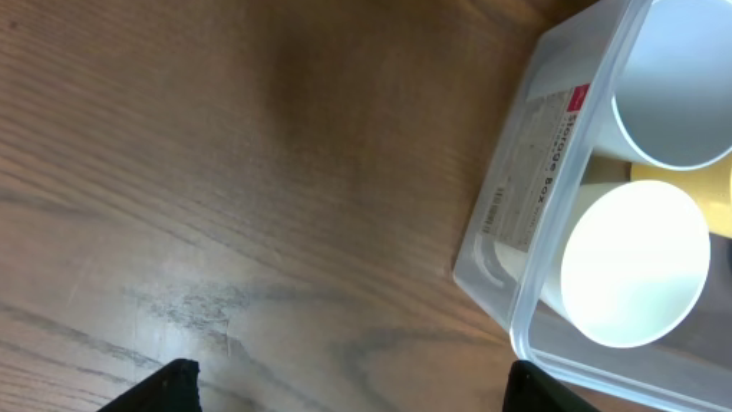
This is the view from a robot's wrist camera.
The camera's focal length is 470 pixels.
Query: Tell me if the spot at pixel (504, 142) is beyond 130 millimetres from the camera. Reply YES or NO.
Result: YES
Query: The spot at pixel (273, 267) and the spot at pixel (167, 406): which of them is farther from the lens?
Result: spot at pixel (273, 267)
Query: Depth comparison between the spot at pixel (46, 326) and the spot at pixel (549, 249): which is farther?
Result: spot at pixel (46, 326)
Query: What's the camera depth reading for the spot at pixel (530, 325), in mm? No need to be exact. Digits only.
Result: 217
